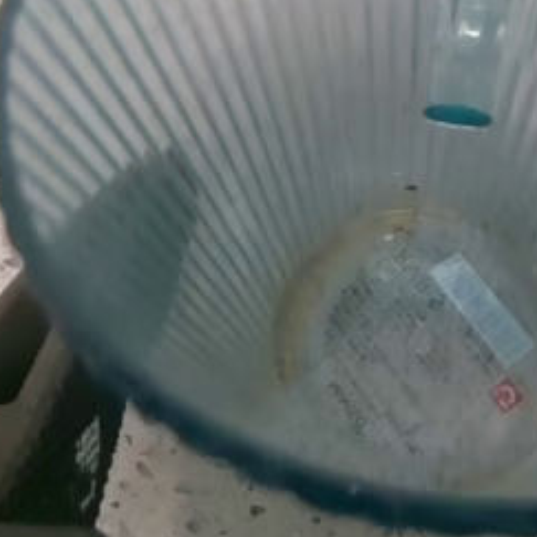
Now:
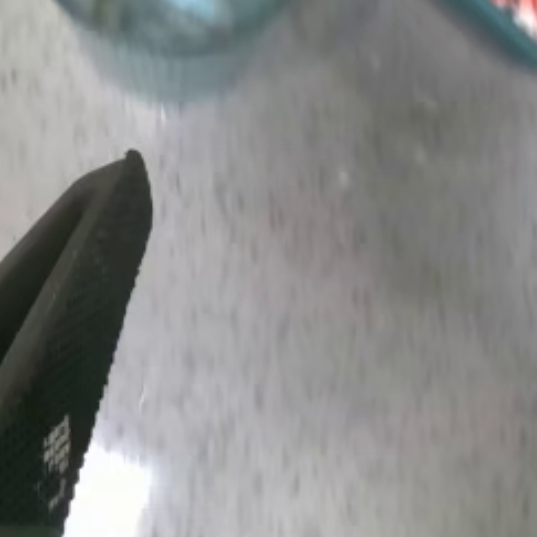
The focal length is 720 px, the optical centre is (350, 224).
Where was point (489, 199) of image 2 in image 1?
out of view
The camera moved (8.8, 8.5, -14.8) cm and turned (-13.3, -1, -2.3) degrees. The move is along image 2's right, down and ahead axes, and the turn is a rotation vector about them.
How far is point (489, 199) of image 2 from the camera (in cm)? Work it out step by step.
In image 1: out of view, so can't triangulate
Estimated depth ≈ 34.7 cm
